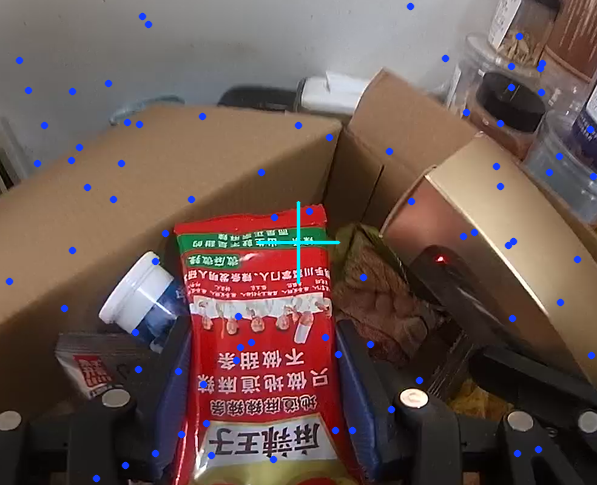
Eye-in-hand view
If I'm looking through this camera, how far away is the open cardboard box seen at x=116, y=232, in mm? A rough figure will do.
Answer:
Approximately 136 mm.
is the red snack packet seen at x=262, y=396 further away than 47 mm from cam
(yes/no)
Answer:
Yes.
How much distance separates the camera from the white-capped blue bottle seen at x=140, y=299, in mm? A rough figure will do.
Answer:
Approximately 116 mm.
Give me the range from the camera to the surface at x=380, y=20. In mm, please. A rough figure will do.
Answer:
Approximately 315 mm.
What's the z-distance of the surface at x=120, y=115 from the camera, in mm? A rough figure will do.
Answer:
Approximately 438 mm.
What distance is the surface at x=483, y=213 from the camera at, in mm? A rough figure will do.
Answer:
Approximately 95 mm.
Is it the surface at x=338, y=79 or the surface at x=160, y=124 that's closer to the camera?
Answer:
The surface at x=160, y=124.
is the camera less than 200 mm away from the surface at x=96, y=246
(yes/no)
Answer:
Yes.
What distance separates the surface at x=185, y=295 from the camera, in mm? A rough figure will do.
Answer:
Approximately 125 mm.
